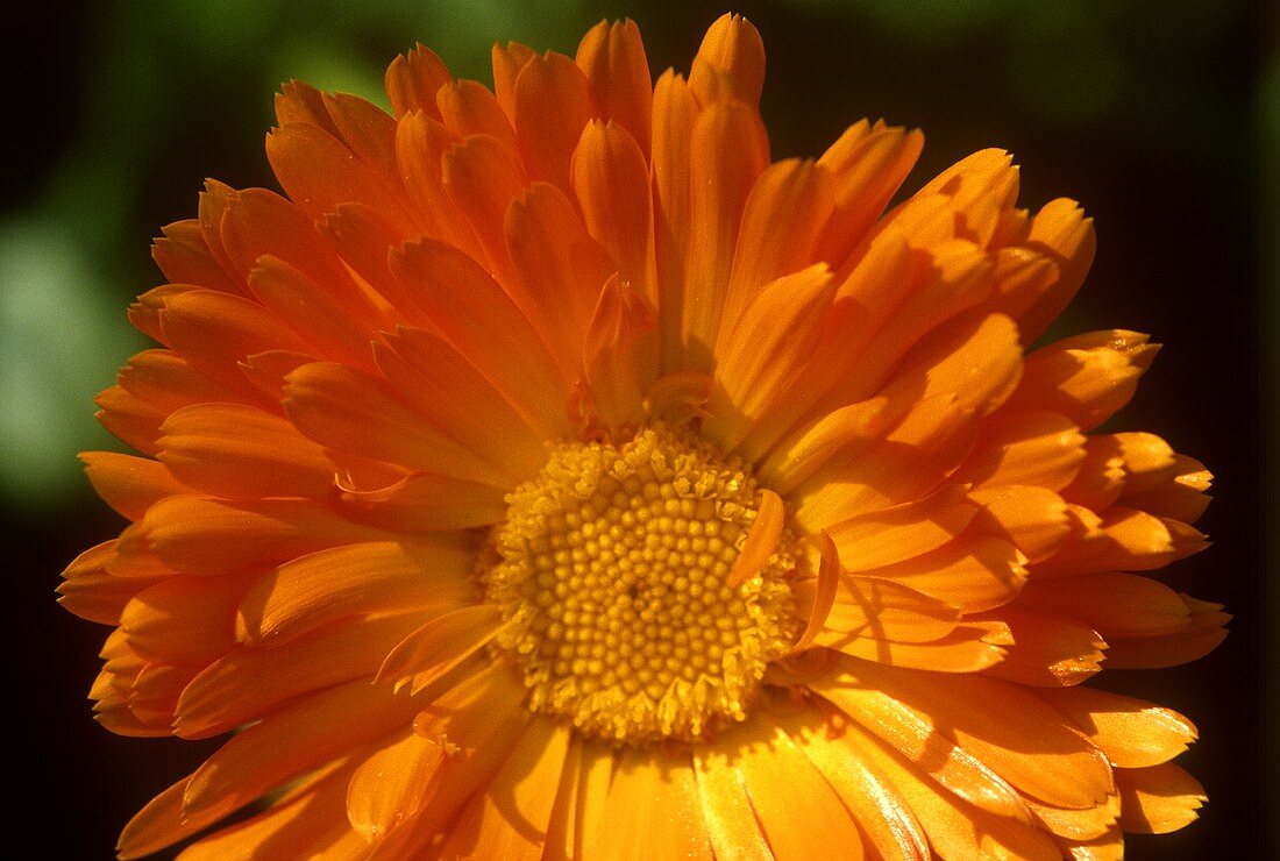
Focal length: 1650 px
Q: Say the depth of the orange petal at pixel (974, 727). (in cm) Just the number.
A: 9.3
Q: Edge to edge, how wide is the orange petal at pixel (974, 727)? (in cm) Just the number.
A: 0.4
